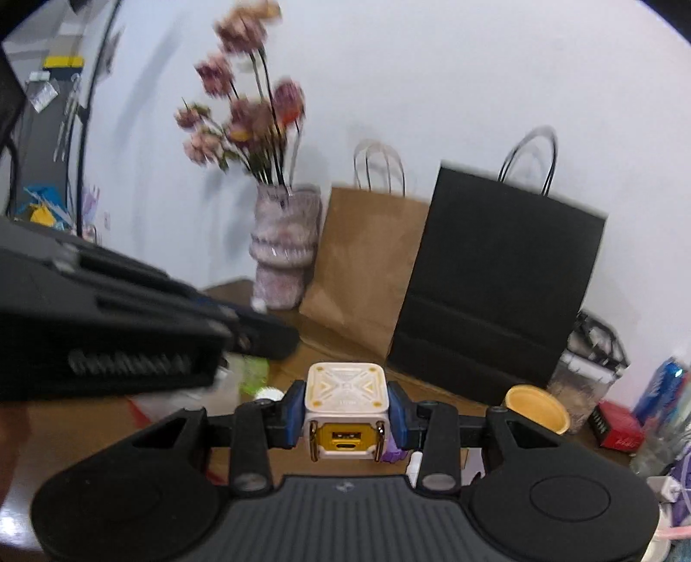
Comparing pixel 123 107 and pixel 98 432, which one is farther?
pixel 123 107

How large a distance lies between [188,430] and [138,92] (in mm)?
1537

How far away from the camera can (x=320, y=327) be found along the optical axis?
1.985 ft

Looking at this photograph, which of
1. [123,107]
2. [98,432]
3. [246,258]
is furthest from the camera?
[123,107]

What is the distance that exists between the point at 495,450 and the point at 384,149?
582mm

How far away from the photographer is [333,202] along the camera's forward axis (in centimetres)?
59.2

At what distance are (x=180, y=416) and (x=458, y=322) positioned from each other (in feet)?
1.41

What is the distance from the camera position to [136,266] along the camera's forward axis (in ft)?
0.40

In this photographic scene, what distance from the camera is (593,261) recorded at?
0.33 m

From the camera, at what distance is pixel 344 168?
23.46 inches

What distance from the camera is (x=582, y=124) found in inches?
13.87

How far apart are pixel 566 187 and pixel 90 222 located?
2163 mm

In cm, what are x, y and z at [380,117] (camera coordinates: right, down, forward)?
(6.3, -36.7, 52.8)

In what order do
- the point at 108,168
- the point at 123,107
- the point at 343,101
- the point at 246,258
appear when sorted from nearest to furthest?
the point at 343,101 < the point at 246,258 < the point at 123,107 < the point at 108,168

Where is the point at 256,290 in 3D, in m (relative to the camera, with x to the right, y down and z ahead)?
(-0.188, -0.045, 0.652)

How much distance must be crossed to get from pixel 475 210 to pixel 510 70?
294mm

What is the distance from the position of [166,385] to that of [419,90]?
0.61 m

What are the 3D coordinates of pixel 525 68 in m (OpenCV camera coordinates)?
(0.306, -0.415, 0.367)

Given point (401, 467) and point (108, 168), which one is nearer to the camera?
point (401, 467)

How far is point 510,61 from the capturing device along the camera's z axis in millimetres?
375

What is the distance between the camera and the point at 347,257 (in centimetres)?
57.6

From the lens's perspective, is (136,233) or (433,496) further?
(136,233)

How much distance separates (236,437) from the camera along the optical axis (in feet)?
0.24
